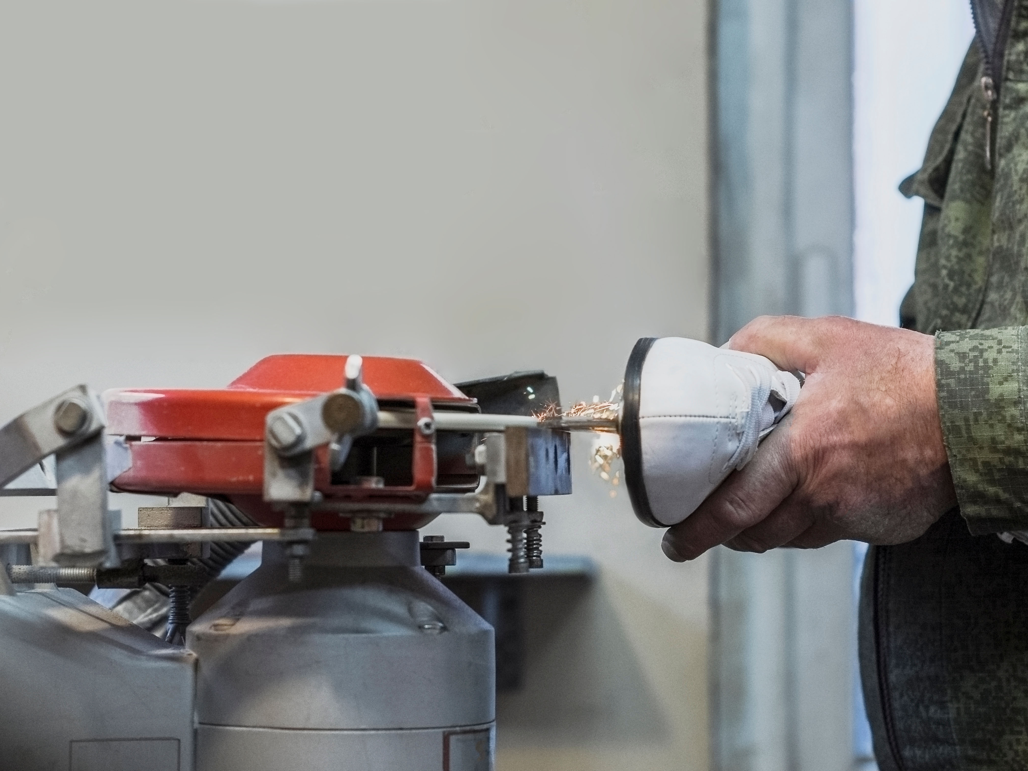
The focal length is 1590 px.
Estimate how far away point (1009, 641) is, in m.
1.225
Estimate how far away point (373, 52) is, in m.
1.392
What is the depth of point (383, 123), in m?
1.398
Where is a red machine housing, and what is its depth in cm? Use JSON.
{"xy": [238, 420], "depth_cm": 94.7}
